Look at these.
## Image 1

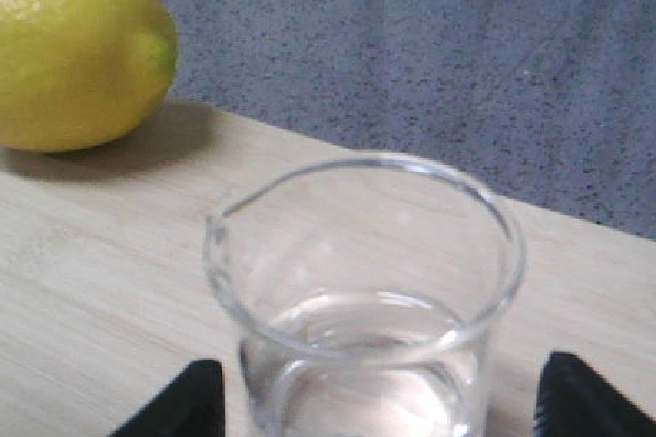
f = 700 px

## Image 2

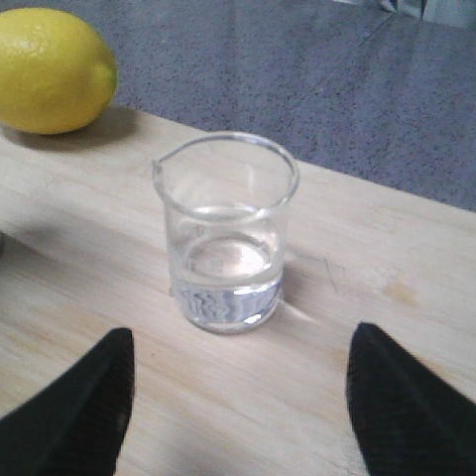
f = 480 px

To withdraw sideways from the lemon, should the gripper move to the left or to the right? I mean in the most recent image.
Right
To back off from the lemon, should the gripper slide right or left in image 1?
Right
